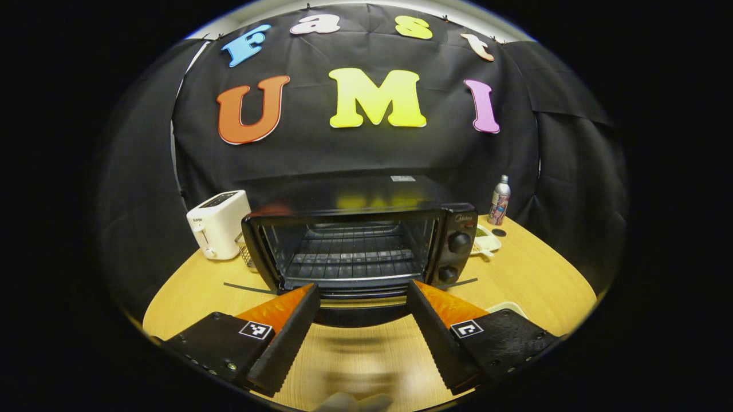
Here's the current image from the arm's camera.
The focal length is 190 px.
[request] Looking at this photo, would you say point [379, 289] is nearer to the camera than point [265, 241]?
[reply] No
[request] Report the depth value at point [341, 294].
[reply] 262 millimeters
[request] Say the depth of point [237, 114].
[reply] 439 millimeters
